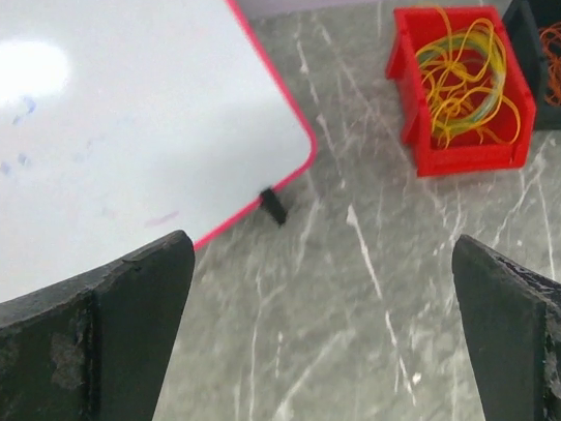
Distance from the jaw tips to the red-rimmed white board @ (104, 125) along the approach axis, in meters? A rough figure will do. 0.18 m
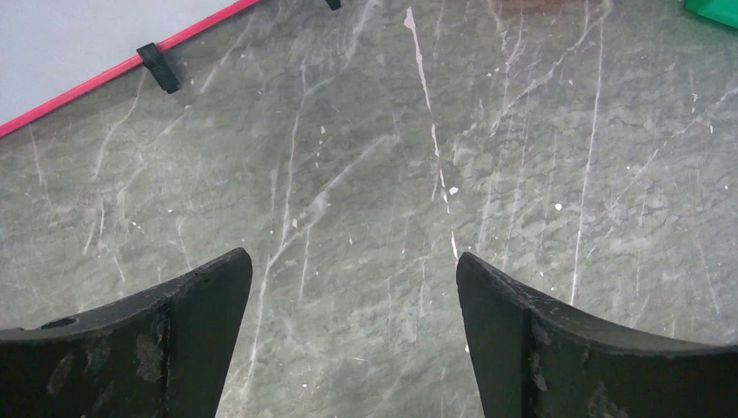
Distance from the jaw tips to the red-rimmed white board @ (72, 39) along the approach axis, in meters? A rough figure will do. 0.16 m
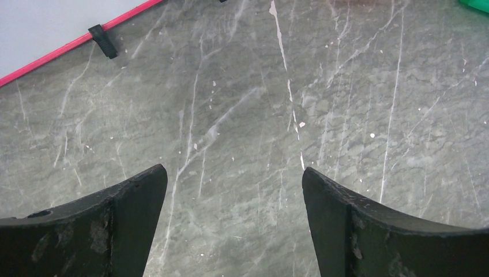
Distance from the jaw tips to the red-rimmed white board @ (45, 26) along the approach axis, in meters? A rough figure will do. 0.16 m
